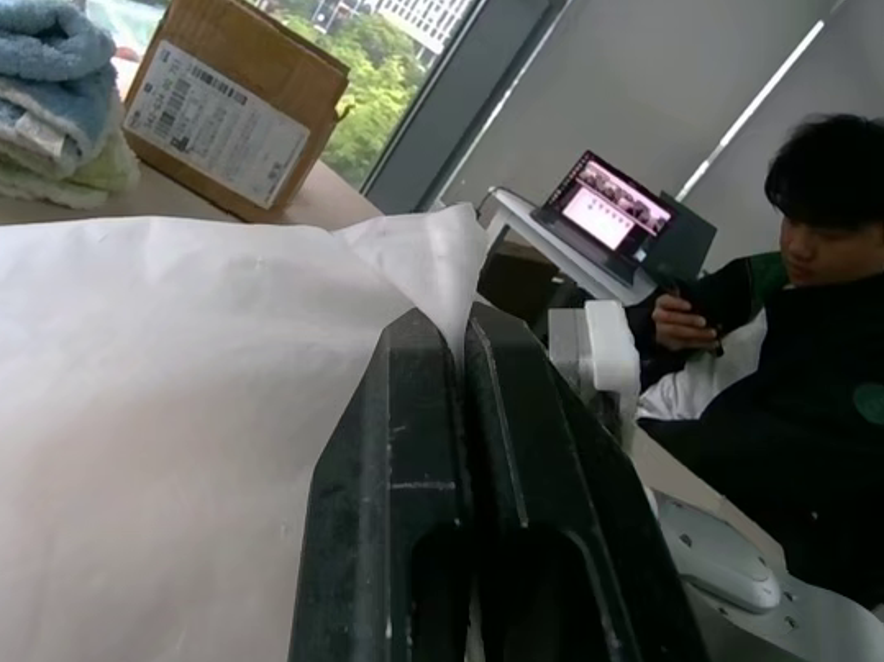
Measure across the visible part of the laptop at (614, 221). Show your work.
Actual span ~ 17.8 cm
Edges: (561, 184), (649, 246)
Span in pixels = sqrt((649 - 561)**2 + (246 - 184)**2) = 108 px
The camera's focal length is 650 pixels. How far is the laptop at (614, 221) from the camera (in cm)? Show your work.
Depth = focal length * actual span / span in pixels = 650 * 17.8 / 108 = 107.1 cm
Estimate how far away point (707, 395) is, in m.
0.927
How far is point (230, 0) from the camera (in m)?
0.437
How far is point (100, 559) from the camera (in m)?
0.076
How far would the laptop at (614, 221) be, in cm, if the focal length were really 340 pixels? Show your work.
Depth = focal length * actual span / span in pixels = 340 * 17.8 / 108 = 56.0 cm
